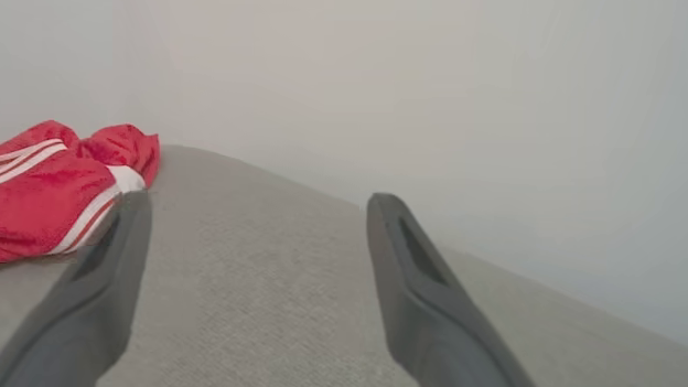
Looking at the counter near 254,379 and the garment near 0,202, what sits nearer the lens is the counter.
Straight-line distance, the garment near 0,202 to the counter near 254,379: 0.230 meters.
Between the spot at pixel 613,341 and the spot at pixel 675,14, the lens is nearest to the spot at pixel 613,341.
